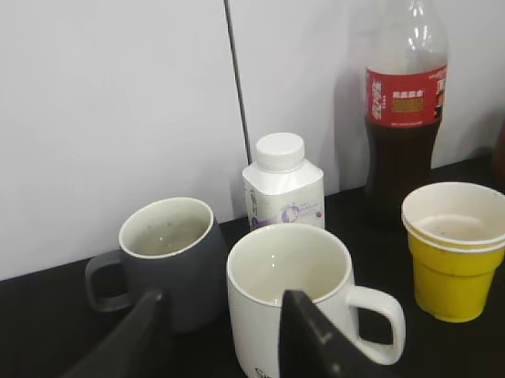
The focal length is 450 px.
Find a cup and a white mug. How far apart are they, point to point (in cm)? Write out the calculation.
Cup: at (453, 220), depth ~ 33.2 cm
White mug: at (277, 259), depth ~ 32.5 cm
Offset across the image ~ 13.3 cm
Depth offset = 33.2 - 32.5 = 0.7 cm
Distance = sqrt(offset across the image**2 + depth offset**2) = sqrt(13.3**2 + 0.7**2) = 13.3 cm
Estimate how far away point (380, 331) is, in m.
0.325
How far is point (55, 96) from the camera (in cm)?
38.4
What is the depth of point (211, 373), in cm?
32.0
